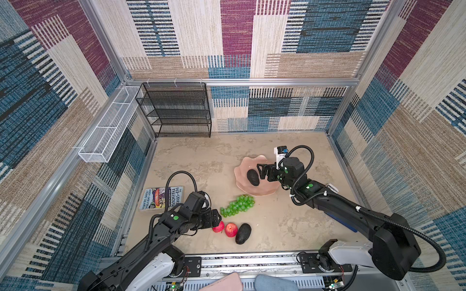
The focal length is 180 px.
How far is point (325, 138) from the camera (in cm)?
120.9
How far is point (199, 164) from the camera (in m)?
1.078
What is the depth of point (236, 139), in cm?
120.1
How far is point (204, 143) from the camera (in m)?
1.182
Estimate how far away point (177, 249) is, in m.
0.681
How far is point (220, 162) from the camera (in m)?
1.085
